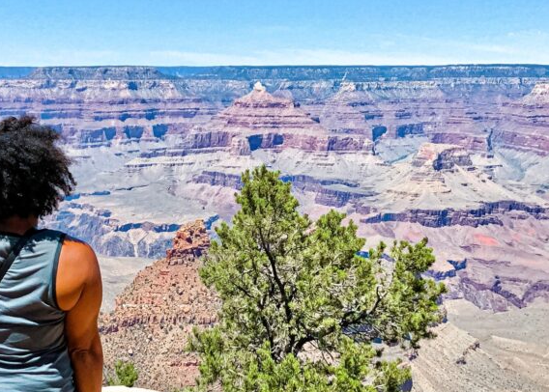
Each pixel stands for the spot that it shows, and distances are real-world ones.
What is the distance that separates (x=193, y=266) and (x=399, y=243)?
44.2 m

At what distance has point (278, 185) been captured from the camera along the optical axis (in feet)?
40.6

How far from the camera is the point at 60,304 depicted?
2895mm

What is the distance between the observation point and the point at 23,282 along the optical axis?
9.32 feet

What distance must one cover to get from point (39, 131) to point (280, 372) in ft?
25.8

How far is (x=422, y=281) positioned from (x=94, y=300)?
30.2 ft

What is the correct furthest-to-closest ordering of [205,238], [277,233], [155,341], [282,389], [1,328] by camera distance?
[205,238]
[155,341]
[277,233]
[282,389]
[1,328]

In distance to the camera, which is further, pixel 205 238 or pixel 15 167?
pixel 205 238

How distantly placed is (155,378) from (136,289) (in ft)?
52.3

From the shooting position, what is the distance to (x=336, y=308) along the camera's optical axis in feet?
38.7

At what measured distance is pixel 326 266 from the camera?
12076 millimetres

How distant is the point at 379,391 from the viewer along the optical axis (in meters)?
10.6

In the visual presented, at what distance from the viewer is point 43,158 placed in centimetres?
310

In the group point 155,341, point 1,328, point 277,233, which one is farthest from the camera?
point 155,341

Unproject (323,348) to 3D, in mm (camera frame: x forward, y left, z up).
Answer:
(11918, -909, -2863)

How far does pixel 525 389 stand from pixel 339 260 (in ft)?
218

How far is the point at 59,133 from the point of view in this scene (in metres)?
3.33

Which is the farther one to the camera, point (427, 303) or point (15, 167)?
point (427, 303)

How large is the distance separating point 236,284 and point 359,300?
2508 mm

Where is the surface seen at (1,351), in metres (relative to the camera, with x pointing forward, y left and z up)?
(2.92, 1.29, -0.74)

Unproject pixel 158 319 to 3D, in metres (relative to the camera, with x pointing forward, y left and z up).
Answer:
(47.81, 8.86, -9.40)

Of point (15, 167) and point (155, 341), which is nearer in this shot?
point (15, 167)

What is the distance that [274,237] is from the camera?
12358 millimetres
